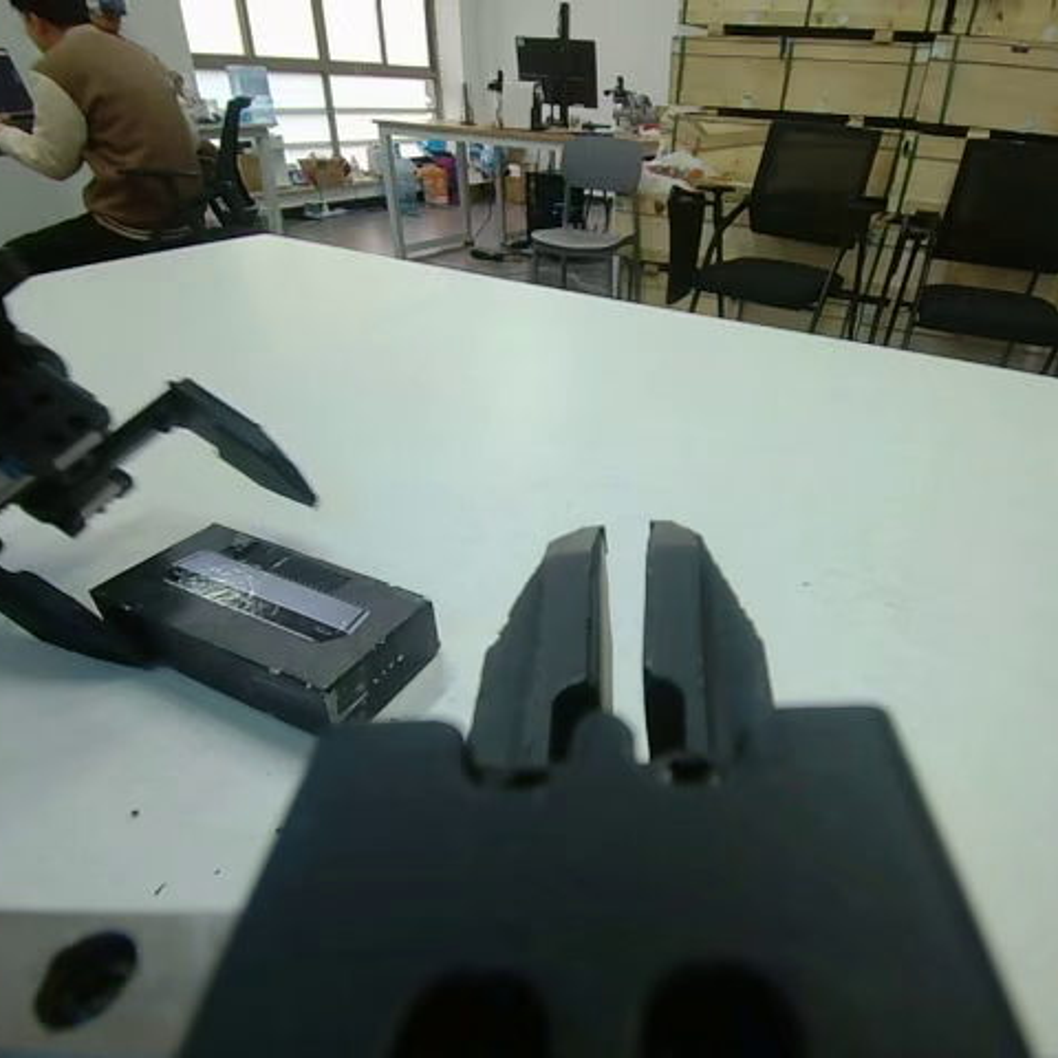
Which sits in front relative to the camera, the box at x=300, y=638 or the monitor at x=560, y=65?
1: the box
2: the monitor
1
